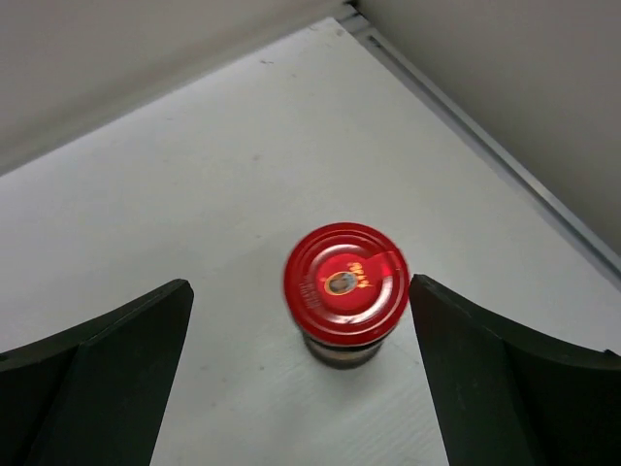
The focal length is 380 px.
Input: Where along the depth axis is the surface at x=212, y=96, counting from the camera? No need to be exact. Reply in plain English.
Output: Looks like 440 mm.
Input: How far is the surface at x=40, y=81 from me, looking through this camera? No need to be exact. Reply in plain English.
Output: About 386 mm from the camera.
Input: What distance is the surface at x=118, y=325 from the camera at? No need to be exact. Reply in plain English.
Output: Somewhere near 97 mm.
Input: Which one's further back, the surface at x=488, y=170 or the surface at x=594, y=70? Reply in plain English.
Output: Farther: the surface at x=488, y=170
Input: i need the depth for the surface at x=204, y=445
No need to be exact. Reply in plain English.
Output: The surface at x=204, y=445 sits about 286 mm away.
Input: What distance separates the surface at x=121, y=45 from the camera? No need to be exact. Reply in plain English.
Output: 401 mm from the camera.
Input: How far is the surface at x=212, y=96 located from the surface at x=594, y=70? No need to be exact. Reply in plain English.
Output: roughly 368 mm
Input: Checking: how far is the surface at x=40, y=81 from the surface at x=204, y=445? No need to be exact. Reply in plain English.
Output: roughly 386 mm
